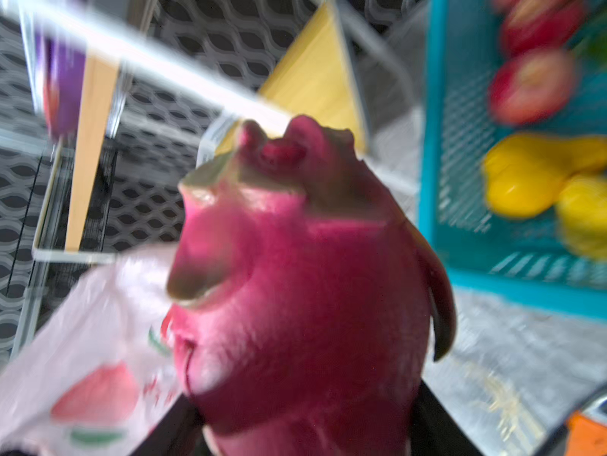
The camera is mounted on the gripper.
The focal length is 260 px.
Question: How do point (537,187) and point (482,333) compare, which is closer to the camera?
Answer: point (537,187)

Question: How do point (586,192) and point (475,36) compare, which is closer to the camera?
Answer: point (586,192)

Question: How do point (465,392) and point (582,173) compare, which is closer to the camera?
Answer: point (582,173)

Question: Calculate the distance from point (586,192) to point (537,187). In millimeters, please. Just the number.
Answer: 27

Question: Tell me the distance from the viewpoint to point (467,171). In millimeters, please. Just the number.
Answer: 241

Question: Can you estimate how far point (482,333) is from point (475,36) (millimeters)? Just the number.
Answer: 282

